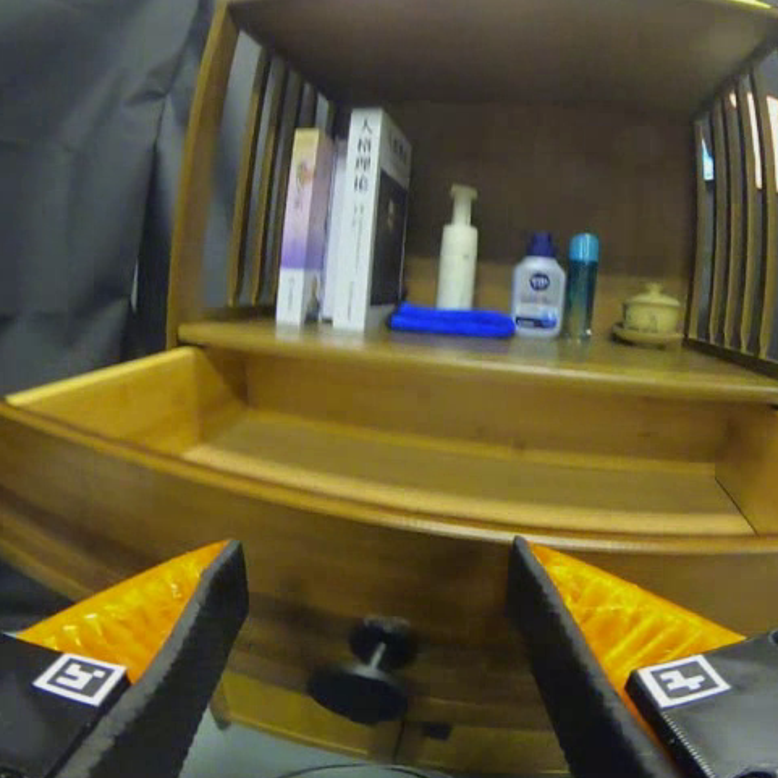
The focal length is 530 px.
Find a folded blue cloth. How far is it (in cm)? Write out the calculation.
Position in the image: (452, 321)
Edge pixels: (390, 316), (514, 328)
Apparent size = √((514 − 390)² + (328 − 316)²) = 125 px
True size ≈ 13.3 cm
Depth = focal length × true size ÷ apparent size = 530 × 13.3 ÷ 125 = 56.4 cm
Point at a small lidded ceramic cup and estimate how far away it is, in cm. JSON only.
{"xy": [651, 312], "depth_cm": 56.1}
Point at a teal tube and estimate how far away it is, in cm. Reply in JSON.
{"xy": [581, 285], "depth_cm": 59.0}
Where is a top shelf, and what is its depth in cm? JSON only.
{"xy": [508, 21], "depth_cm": 44.0}
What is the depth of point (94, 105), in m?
0.84
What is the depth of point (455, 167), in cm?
70.9
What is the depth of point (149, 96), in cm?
93.0
